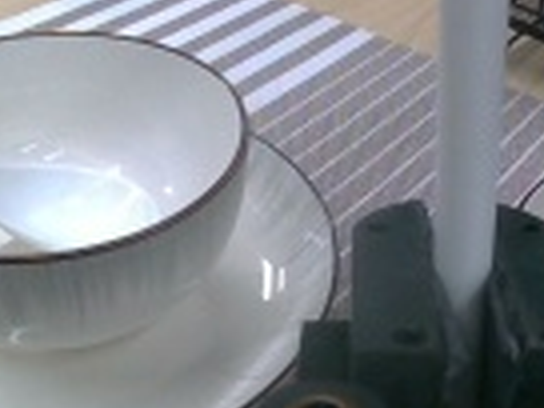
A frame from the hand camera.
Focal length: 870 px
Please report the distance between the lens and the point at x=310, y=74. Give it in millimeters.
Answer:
approximately 437 mm
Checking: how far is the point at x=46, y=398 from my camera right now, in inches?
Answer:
approximately 10.4 in
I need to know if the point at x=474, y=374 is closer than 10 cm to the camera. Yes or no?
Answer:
yes
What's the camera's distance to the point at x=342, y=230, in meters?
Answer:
approximately 0.342 m
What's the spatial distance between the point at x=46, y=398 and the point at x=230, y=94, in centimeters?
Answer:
approximately 10.7 cm
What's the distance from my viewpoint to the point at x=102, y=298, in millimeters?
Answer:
approximately 227 mm
